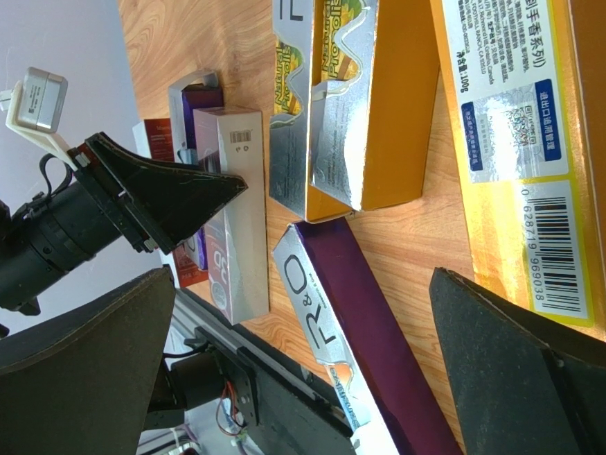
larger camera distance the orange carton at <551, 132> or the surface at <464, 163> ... surface at <464, 163>
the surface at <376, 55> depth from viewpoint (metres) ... 0.188
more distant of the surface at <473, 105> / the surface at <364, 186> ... surface at <364, 186>
